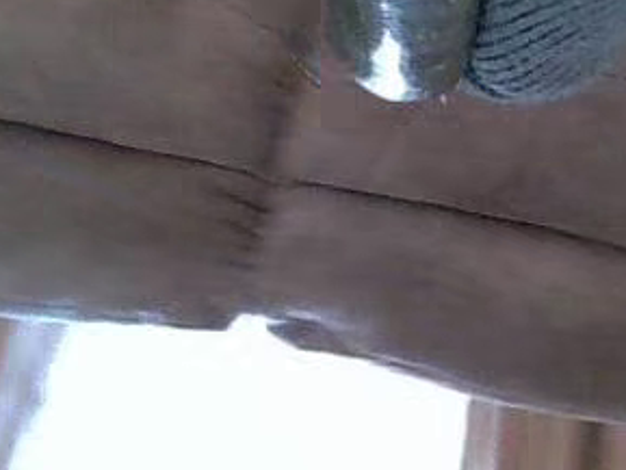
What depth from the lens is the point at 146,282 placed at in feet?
3.245

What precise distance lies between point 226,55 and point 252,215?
0.178m

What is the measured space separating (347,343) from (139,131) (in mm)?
328

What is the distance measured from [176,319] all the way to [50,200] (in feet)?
0.609

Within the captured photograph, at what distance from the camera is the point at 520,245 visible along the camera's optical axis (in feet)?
3.147

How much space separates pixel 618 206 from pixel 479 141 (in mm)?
179

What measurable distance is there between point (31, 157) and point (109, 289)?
165 millimetres

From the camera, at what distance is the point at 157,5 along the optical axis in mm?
937

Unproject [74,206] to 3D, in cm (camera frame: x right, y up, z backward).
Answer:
(-25.1, 3.3, -98.1)

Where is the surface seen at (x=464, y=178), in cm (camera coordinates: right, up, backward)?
(16.9, 6.3, -94.8)

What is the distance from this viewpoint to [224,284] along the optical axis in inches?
38.93

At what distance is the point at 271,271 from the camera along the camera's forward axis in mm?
989

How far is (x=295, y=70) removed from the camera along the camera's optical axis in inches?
37.03

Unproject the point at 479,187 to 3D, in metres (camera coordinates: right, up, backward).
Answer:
(0.187, 0.053, -0.949)

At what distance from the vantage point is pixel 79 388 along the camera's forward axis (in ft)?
4.266

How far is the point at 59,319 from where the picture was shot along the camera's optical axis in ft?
3.343

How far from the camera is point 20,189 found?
983mm
